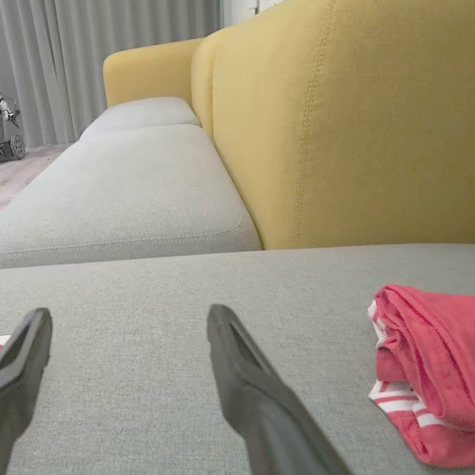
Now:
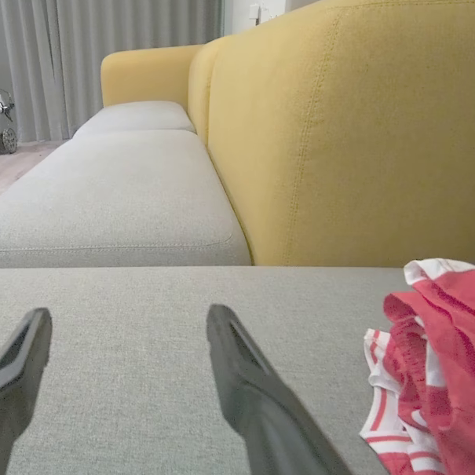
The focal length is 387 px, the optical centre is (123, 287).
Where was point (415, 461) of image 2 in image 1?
[421, 417]
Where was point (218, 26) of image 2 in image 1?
[218, 18]
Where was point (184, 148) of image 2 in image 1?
[190, 142]
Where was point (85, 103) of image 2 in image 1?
[89, 105]
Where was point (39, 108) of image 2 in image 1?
[44, 113]
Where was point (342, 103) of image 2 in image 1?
[341, 85]
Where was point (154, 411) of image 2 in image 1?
[172, 385]
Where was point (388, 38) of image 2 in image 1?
[382, 19]
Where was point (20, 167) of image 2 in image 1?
[30, 172]
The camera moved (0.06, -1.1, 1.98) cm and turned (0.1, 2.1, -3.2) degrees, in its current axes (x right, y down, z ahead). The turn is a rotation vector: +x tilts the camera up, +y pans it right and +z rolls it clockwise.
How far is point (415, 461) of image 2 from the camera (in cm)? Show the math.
Same point in image 1: (421, 417)
Lens distortion: too large to triangulate
Estimated depth ≈ 21.6 cm
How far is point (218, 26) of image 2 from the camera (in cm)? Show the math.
Same point in image 1: (218, 18)
Lens distortion: too large to triangulate
Estimated depth ≈ 320.0 cm
